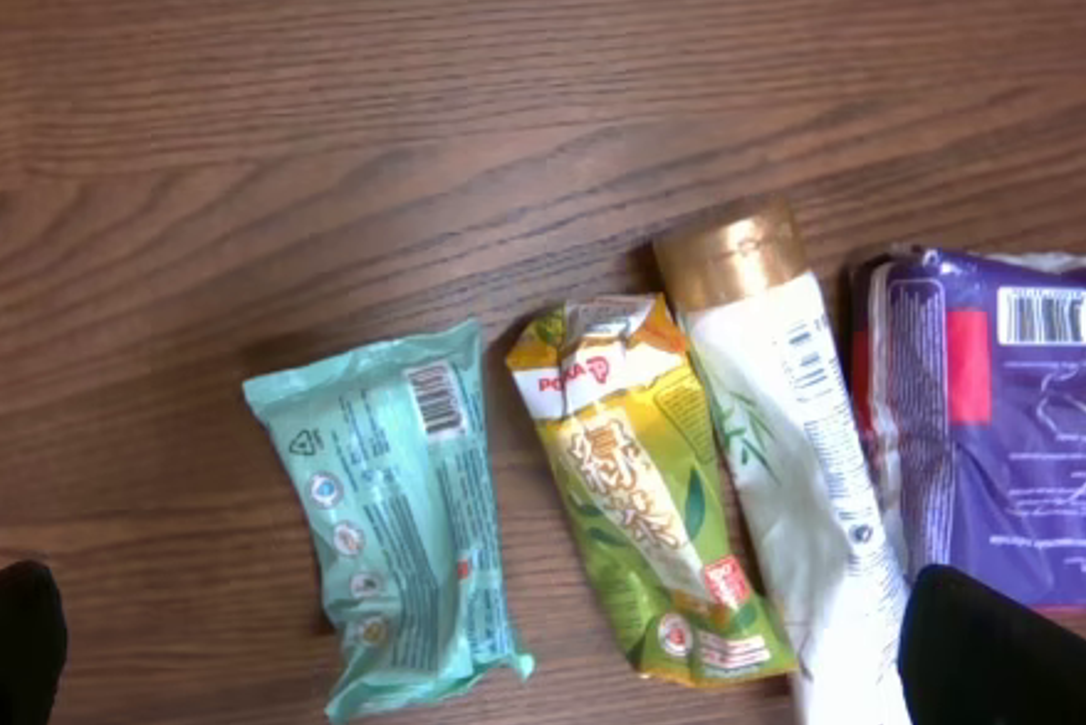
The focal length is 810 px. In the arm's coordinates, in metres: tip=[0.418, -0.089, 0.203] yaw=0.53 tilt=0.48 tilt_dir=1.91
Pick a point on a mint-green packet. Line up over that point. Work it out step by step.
Mint-green packet: pixel (372, 416)
Where the gripper would land: (415, 432)
Error right in the image ≈ -0.015 m
Error up in the image ≈ 0.006 m
Image right, in the arm's axes = (cos(yaw), sin(yaw)) = (cos(0.53), sin(0.53)) = (0.863, 0.506)
Image up, in the arm's axes = (-sin(yaw), cos(yaw)) = (-0.506, 0.863)
Move = error right * image right + error up * image up = -0.015 * (0.863, 0.506) + 0.006 * (-0.506, 0.863) = (-0.016, -0.002) m
Target = tip + move = (0.418, -0.089) + (-0.016, -0.002) = (0.402, -0.091) m
Length of the move = sqrt((-0.016)^2 + (-0.002)^2) = 0.016 m
Already lined up (within 0.02 m)? 0.016 < 0.02, so yes
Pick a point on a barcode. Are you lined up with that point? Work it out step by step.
Barcode: pixel (1047, 313)
Where the gripper would land: (415, 432)
Error right in the image ≈ 0.208 m
Error up in the image ≈ 0.043 m
Image right, in the arm's axes = (cos(yaw), sin(yaw)) = (cos(0.53), sin(0.53)) = (0.863, 0.506)
Image up, in the arm's axes = (-sin(yaw), cos(yaw)) = (-0.506, 0.863)
Move = error right * image right + error up * image up = 0.208 * (0.863, 0.506) + 0.043 * (-0.506, 0.863) = (0.158, 0.142) m
Target = tip + move = (0.418, -0.089) + (0.158, 0.142) = (0.576, 0.053) m
Length of the move = sqrt(0.158^2 + 0.142^2) = 0.212 m
Lined up (within 0.02 m)? 0.212 >= 0.02, so no
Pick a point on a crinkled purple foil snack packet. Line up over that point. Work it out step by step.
Crinkled purple foil snack packet: pixel (1057, 369)
Where the gripper would land: (415, 432)
Error right in the image ≈ 0.212 m
Error up in the image ≈ 0.023 m
Image right, in the arm's axes = (cos(yaw), sin(yaw)) = (cos(0.53), sin(0.53)) = (0.863, 0.506)
Image up, in the arm's axes = (-sin(yaw), cos(yaw)) = (-0.506, 0.863)
Move = error right * image right + error up * image up = 0.212 * (0.863, 0.506) + 0.023 * (-0.506, 0.863) = (0.171, 0.127) m
Target = tip + move = (0.418, -0.089) + (0.171, 0.127) = (0.589, 0.038) m
Length of the move = sqrt(0.171^2 + 0.127^2) = 0.213 m
Already lined up (within 0.02 m)? 0.213 >= 0.02, so no
